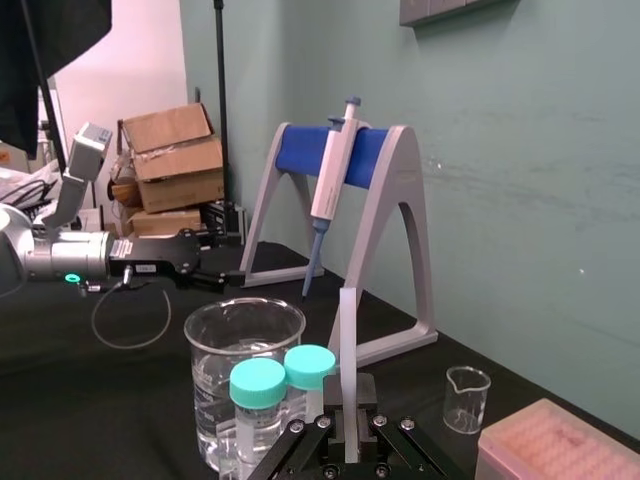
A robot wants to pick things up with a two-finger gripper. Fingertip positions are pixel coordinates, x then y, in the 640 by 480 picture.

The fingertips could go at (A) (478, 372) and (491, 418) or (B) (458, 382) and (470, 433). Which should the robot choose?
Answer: B

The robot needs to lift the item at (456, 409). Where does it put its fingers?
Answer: [[431, 396], [498, 414]]

